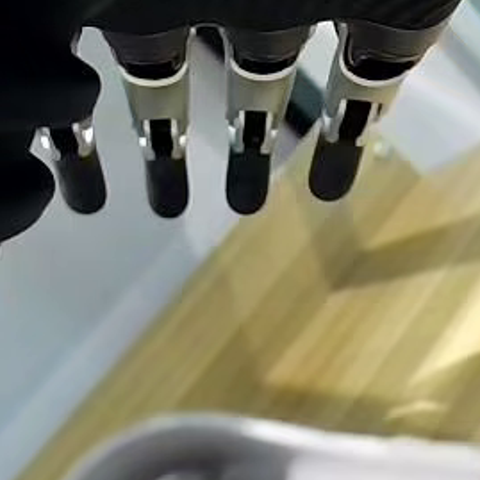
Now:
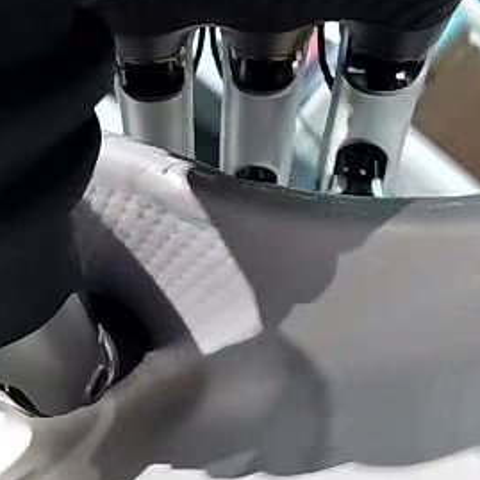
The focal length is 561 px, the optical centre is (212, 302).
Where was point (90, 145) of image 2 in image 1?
on the gripper
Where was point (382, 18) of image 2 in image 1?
on the gripper
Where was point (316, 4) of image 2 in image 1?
on the gripper
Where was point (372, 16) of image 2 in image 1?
on the gripper
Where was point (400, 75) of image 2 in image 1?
on the gripper
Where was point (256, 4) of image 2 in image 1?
on the gripper
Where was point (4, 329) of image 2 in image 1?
on the gripper
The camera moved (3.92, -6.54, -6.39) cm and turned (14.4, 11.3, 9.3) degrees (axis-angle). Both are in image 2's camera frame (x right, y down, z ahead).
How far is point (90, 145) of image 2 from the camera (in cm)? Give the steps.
Same point in image 1: it moves with the camera, so can't triangulate
Depth ≈ 6.6 cm
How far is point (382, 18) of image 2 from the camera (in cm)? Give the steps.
Same point in image 1: it moves with the camera, so can't triangulate
Depth ≈ 8.6 cm
